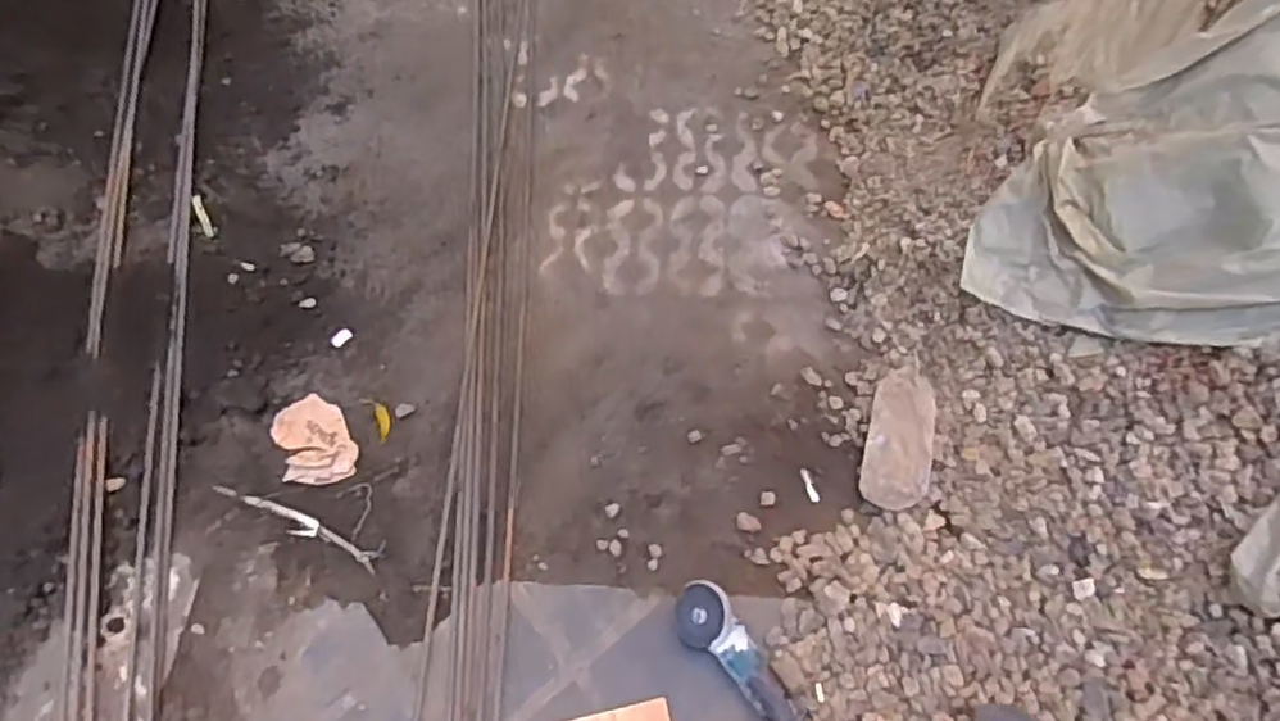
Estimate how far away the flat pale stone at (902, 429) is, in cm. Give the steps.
Edge pixels: (912, 367), (885, 510)
True size ≈ 28.2 cm
Size in the image = sqrt((912 - 885)^2 + (510 - 367)^2) = 146 px
Focal length ≈ 820 px
Depth = focal length * true size / size in the image = 820 * 28.2 / 146 = 158.4 cm
